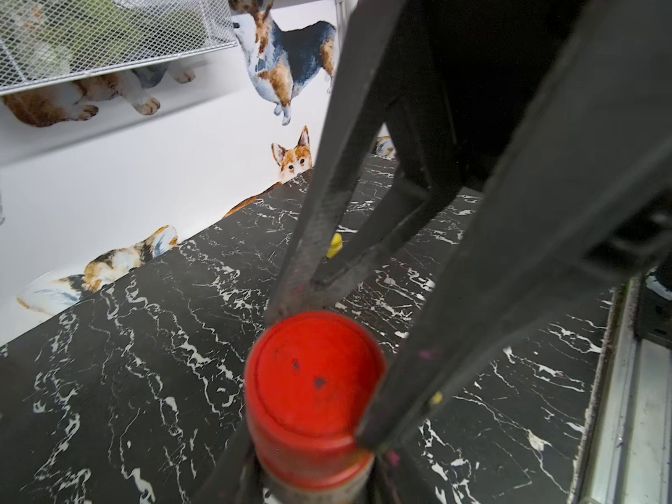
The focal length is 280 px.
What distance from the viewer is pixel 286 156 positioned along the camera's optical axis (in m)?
0.817

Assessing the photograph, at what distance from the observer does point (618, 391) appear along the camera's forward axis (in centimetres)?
32.0

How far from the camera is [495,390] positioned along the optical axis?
1.075ft

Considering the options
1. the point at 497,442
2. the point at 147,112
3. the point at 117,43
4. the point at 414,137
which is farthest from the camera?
the point at 147,112

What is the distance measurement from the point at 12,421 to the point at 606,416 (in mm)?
686

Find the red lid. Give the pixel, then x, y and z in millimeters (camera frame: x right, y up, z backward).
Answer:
[315,380], at (-5, -25, -60)

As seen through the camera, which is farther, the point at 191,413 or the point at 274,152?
the point at 274,152

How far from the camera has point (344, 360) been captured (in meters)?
0.064

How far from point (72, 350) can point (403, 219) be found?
0.560 m

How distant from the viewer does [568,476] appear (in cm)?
27.0

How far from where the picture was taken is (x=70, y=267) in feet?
1.684

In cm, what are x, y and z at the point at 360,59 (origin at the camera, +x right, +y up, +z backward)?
(0.5, 4.1, -6.3)

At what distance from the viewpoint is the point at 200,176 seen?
64.5cm

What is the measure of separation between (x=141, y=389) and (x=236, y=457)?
394 mm

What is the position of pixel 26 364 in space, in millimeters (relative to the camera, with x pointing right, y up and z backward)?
(-477, -162, -404)

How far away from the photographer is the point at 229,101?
0.648 meters

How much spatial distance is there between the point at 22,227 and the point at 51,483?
0.391 m

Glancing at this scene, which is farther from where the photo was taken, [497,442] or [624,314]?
[624,314]
